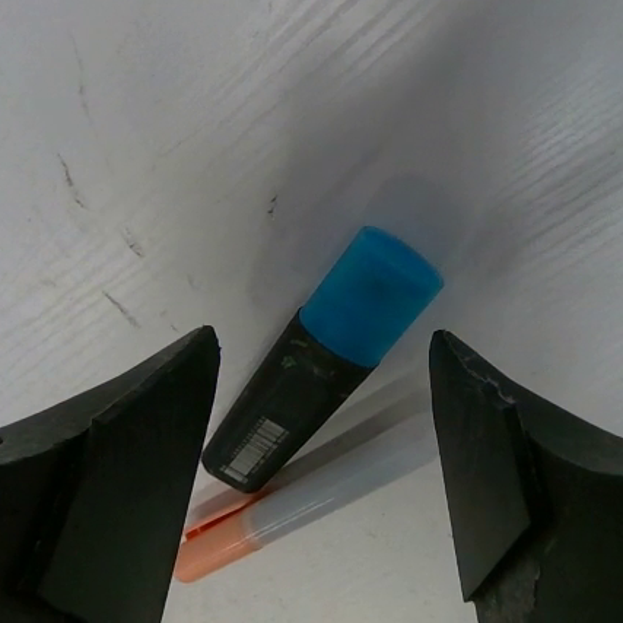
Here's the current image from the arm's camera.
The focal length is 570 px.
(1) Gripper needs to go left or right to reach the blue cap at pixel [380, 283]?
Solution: right
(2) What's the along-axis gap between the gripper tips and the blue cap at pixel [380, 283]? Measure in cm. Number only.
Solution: 1.1
